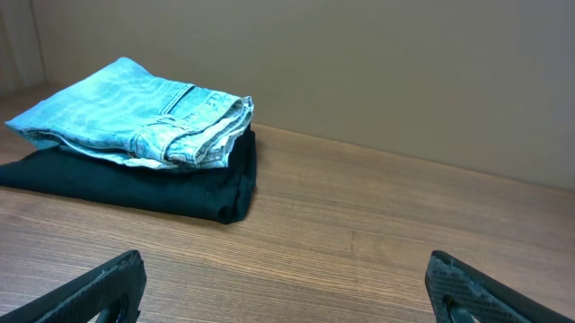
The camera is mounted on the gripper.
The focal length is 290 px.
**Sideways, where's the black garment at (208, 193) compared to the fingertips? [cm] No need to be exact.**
left: 9 centimeters

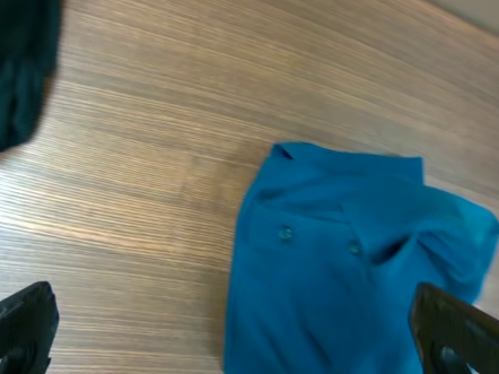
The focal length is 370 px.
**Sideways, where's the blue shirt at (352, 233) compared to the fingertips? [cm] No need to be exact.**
right: 12 centimeters

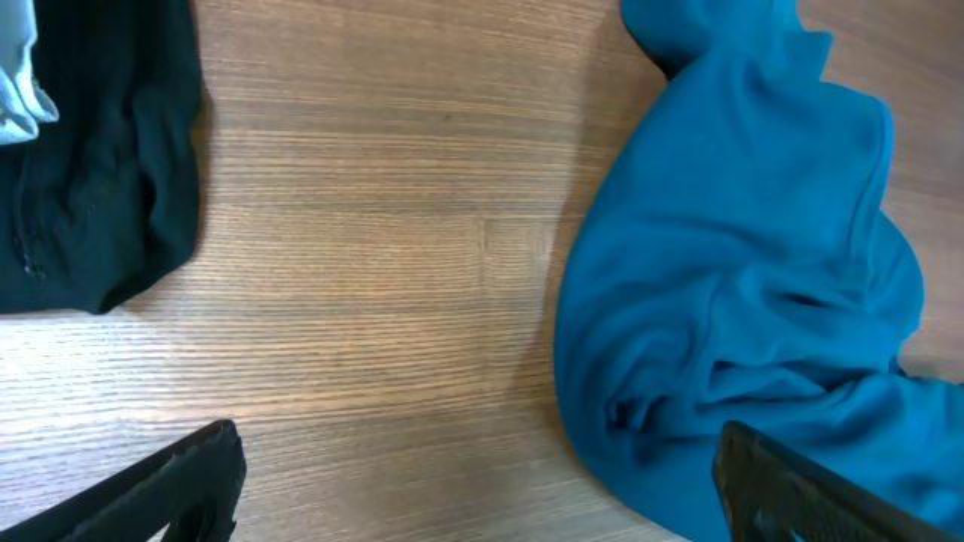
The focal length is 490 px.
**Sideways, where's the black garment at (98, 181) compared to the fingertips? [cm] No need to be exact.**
left: 14 centimeters

